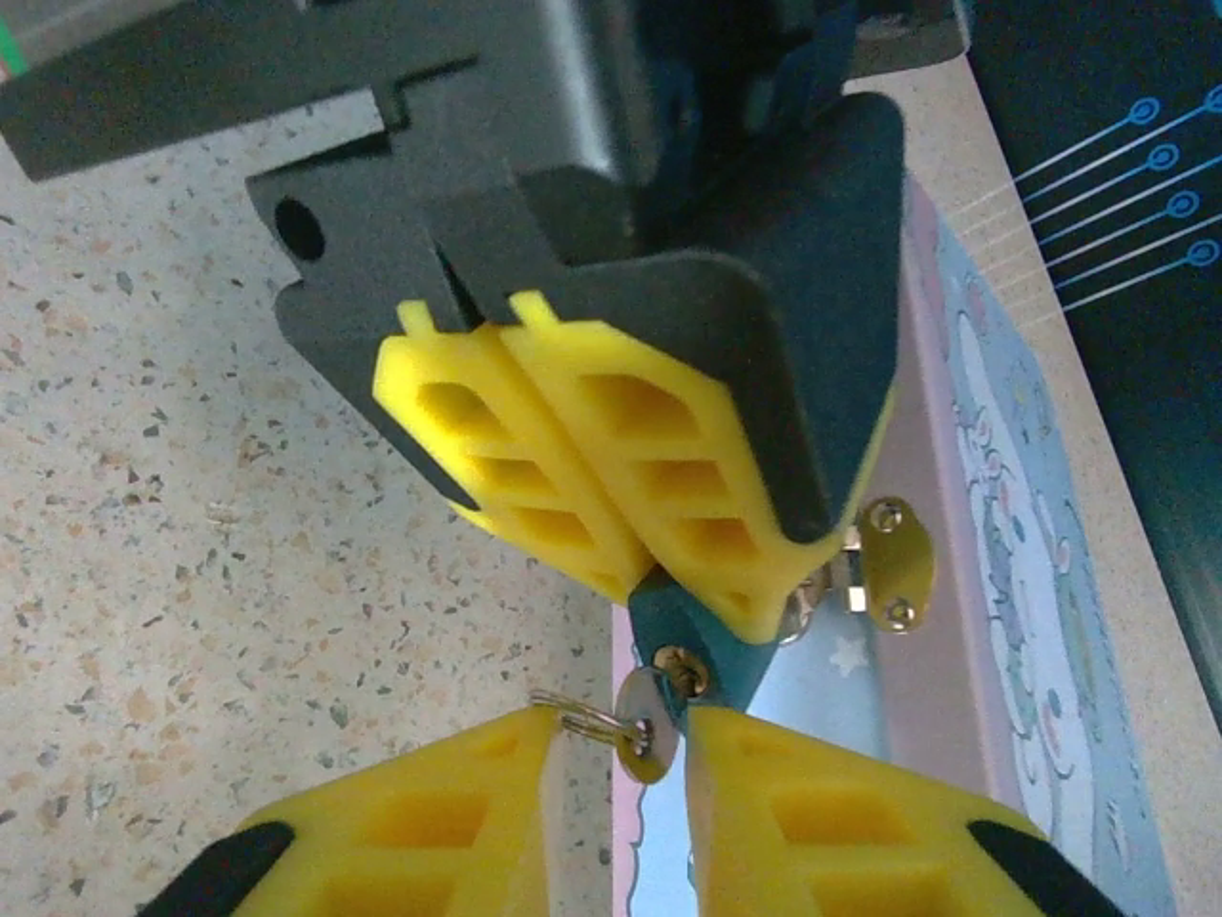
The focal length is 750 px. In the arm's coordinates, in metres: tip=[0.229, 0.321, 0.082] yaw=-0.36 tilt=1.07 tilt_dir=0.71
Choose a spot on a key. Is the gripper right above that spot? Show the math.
Key: pixel (648, 736)
Where the gripper would land: (624, 743)
Gap right in the picture: about 0.003 m
Gap up in the picture: about 0.000 m
Picture right, in the arm's axes = (cos(yaw), sin(yaw)) = (cos(-0.36), sin(-0.36)) = (0.936, -0.352)
Picture up, in the arm's axes = (-sin(yaw), cos(yaw)) = (0.352, 0.936)
Move = gap right * picture right + gap up * picture up = 0.003 * (0.936, -0.352) + 0.000 * (0.352, 0.936) = (0.003, -0.001) m
Target = tip + move = (0.229, 0.321) + (0.003, -0.001) = (0.232, 0.320) m
Length of the move = sqrt(0.003^2 + (-0.001)^2) = 0.003 m
Lined up (within 0.02 m)? 0.003 < 0.02, so yes
